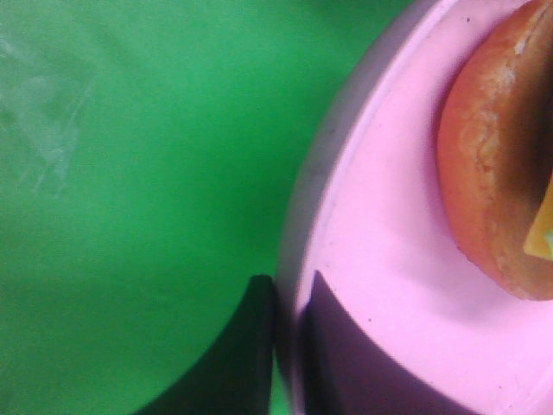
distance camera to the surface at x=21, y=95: 17.0 centimetres
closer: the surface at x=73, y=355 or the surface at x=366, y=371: The surface at x=366, y=371
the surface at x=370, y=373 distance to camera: 7.1 centimetres
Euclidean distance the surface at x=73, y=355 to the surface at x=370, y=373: 17.5 centimetres
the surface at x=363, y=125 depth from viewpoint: 8.8 centimetres
